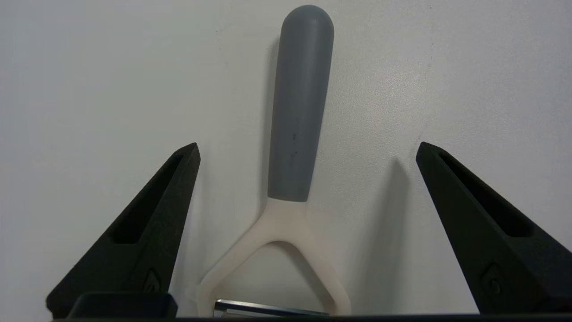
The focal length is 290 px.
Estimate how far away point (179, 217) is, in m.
0.10
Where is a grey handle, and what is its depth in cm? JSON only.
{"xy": [306, 34], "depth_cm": 12.2}
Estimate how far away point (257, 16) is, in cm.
14.7
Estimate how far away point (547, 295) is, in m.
0.06
